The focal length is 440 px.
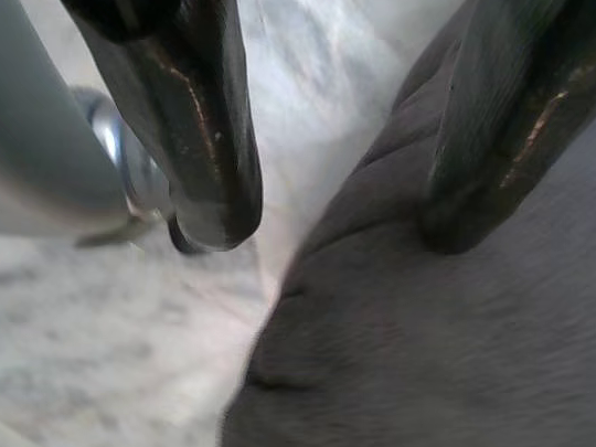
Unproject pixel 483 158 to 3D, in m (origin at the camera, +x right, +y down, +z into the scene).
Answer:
(0.030, -0.010, 0.069)

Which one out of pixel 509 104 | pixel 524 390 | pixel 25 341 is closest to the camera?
pixel 509 104

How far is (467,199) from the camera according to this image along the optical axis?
0.261 feet

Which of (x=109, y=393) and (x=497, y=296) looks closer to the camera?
(x=497, y=296)

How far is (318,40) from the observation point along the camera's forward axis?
2.115 ft

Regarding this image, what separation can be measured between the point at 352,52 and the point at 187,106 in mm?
644

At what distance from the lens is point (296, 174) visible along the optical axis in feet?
2.10

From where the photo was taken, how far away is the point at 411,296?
0.09 metres

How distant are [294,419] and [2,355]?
0.68 metres

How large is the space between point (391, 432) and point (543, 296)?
0.138 feet

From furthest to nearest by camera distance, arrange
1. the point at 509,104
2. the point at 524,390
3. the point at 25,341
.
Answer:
the point at 25,341, the point at 524,390, the point at 509,104

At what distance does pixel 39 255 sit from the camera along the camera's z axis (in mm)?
613

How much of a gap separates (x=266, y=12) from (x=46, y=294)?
511 mm

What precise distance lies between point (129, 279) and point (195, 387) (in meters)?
0.18

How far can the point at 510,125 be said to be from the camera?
62 mm

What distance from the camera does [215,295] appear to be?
63.2 cm

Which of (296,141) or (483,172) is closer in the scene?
(483,172)

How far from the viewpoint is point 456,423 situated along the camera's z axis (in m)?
0.08

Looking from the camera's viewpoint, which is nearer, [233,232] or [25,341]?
[233,232]

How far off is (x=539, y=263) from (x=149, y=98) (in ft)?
0.27

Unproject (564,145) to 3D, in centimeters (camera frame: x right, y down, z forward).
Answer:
(3.9, -1.1, 6.2)

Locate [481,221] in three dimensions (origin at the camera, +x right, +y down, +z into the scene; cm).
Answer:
(3.6, 0.0, 8.5)

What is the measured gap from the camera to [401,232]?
0.11 m
